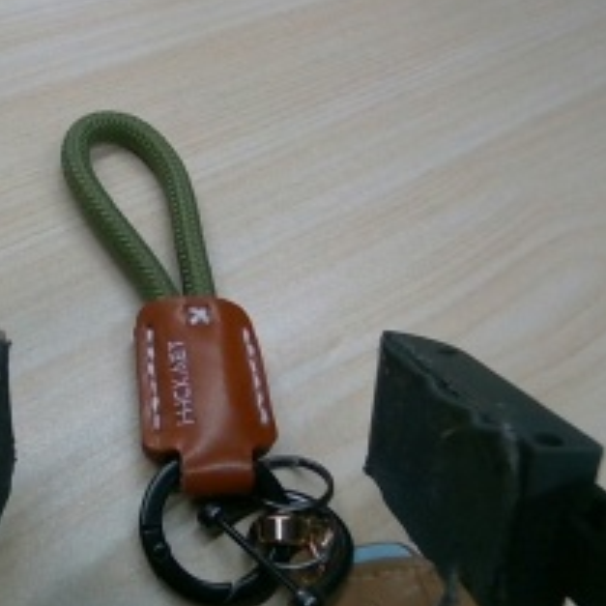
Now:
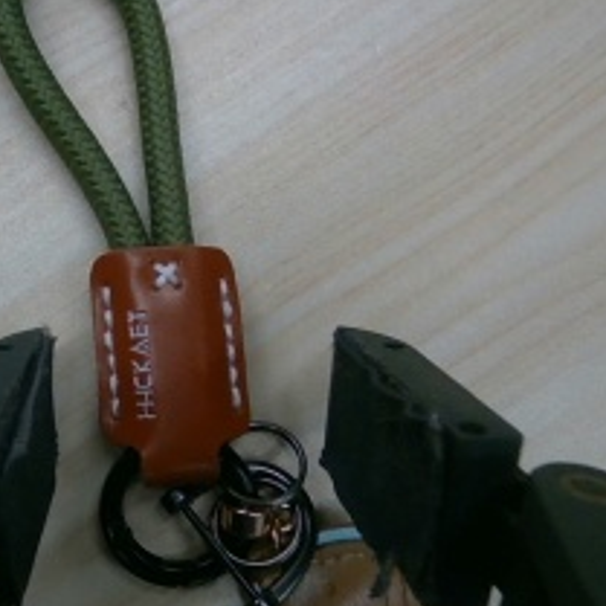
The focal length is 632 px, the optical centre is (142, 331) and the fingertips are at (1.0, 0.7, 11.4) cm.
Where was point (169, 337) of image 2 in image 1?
[203, 360]
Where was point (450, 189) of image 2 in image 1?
[418, 295]
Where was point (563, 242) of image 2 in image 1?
[519, 335]
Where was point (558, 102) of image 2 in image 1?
[486, 245]
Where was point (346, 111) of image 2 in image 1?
[328, 242]
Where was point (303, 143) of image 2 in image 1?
[297, 259]
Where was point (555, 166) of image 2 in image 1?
[496, 284]
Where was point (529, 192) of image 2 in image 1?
[480, 300]
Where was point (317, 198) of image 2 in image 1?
[312, 296]
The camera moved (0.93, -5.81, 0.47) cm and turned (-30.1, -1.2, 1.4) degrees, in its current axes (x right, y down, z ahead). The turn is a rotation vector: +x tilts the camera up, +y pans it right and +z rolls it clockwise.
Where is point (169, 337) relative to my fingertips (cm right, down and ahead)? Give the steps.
In image 1: (203, 360)
Lens distortion: small
Without the rotation = (203, 360) rotated by (30.1, 1.2, -1.4) degrees = (222, 0)
Disparity in y = 0 - 337 = -337 px
Pixels from centre = 0 - 331 = -331 px
Depth = (focal length * move down - pixels from centre * move ahead) / disparity = (632 * (-5.81) - (-331) * 0.47) / (-337) = (-3671.92 - (-155.57)) / (-337) = -3516.35 / (-337) = 10.4 cm
Right of the camera = (x - centre x) * depth / focal length = (169 - 142) * 10.4 / 632 = 0.4 cm
Down from the camera = (y - centre y) * depth / focal length = (337 - 331) * 10.4 / 632 = 0.1 cm
Offset = (right, down, depth) - fingertips = (0.4, 0.1, 10.4) - (1.0, 0.7, 11.4) = (-0.6, -0.6, -1.0) cm
If I closed now, would that point be between the fingertips? yes
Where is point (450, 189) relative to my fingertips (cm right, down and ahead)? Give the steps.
In image 1: (418, 295)
Lens distortion: small
Without the rotation = (418, 295) rotated by (30.1, 1.2, -1.4) degrees = (486, -97)
Disparity in y = -97 - 189 = -286 px
Pixels from centre = -97 - 331 = -428 px
Depth = (focal length * move down - pixels from centre * move ahead) / disparity = (632 * (-5.81) - (-428) * 0.47) / (-286) = (-3671.92 - (-201.16)) / (-286) = -3470.76 / (-286) = 12.1 cm
Right of the camera = (x - centre x) * depth / focal length = (450 - 142) * 12.1 / 632 = 5.9 cm
Down from the camera = (y - centre y) * depth / focal length = (189 - 331) * 12.1 / 632 = -2.7 cm
Offset = (right, down, depth) - fingertips = (5.9, -2.7, 12.1) - (1.0, 0.7, 11.4) = (4.9, -3.4, 0.7) cm
If I closed now, would that point be between the fingertips? no
